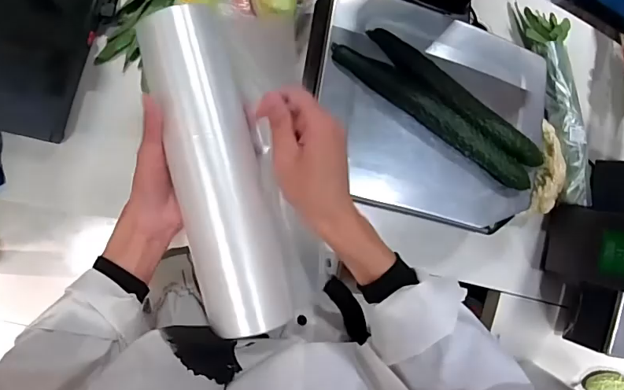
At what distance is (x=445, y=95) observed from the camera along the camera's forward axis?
2.035 ft

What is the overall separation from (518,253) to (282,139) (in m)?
0.626

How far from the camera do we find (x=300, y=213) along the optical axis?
1.356ft

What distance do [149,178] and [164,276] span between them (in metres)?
0.163

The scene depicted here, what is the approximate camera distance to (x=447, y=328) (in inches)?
15.59

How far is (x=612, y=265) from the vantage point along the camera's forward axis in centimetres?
68.2

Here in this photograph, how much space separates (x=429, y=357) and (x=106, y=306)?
0.962 ft

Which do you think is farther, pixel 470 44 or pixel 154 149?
pixel 470 44

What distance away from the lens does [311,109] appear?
404 mm

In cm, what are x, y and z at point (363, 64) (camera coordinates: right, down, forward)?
(7.1, -17.1, 61.6)

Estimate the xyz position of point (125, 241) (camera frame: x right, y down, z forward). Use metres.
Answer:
(-0.179, 0.042, 0.441)

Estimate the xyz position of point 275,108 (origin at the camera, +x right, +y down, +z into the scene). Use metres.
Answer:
(-0.030, -0.076, 0.419)

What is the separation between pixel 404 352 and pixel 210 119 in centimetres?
26.7

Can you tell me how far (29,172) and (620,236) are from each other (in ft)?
3.219

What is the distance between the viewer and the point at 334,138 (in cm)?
41.0

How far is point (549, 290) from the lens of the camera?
34.62 inches

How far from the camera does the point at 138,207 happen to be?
44.3 centimetres

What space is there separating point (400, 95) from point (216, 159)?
0.976 feet

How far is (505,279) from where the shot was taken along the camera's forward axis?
85.9 cm
